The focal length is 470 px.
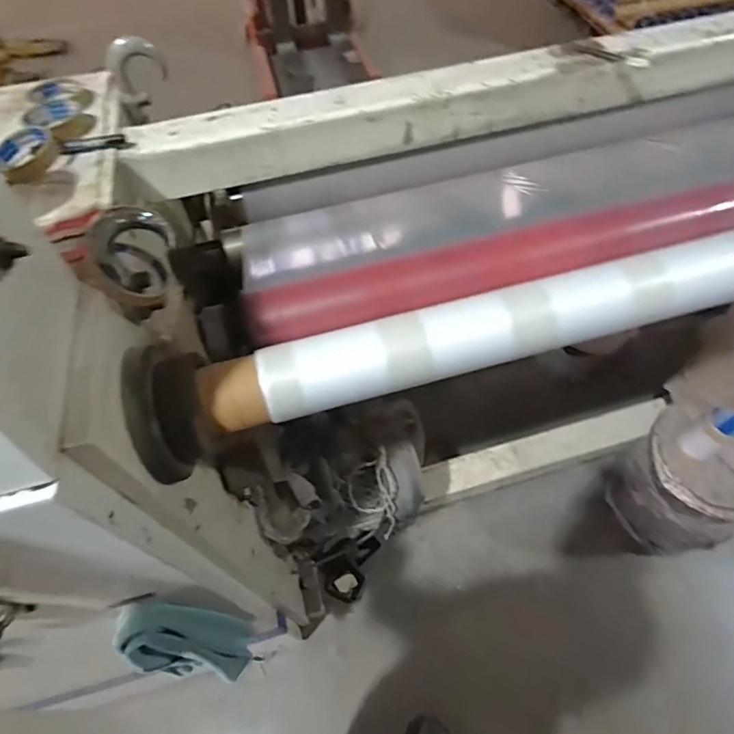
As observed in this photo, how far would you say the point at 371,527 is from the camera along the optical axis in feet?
3.65

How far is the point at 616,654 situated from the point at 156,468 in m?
1.40

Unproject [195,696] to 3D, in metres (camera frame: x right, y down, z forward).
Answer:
(-0.437, 0.840, 1.205)

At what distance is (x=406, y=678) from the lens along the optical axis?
1344 mm

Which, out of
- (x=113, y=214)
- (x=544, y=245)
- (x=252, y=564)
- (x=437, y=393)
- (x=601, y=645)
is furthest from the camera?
(x=437, y=393)

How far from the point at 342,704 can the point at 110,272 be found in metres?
1.27

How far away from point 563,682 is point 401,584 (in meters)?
0.49

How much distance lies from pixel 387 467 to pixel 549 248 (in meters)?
0.61

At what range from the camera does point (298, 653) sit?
51.36 inches

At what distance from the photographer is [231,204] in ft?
4.59

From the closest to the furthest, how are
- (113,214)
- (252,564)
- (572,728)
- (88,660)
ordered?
(113,214) < (252,564) < (88,660) < (572,728)

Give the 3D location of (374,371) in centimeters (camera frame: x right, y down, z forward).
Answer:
(0.9, 0.5, 53.3)

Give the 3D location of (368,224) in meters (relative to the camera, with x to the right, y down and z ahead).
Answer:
(0.002, -0.230, 0.761)

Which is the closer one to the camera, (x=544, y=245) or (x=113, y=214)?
(x=113, y=214)

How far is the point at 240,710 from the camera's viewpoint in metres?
1.22

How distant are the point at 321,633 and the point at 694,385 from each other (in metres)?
1.20

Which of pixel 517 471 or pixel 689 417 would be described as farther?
pixel 517 471

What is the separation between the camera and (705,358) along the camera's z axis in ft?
3.85

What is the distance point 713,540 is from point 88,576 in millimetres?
1434

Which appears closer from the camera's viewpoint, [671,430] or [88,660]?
[88,660]

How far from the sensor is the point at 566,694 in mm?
1192

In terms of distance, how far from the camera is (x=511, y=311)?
0.55 metres

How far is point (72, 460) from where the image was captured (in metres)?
0.40
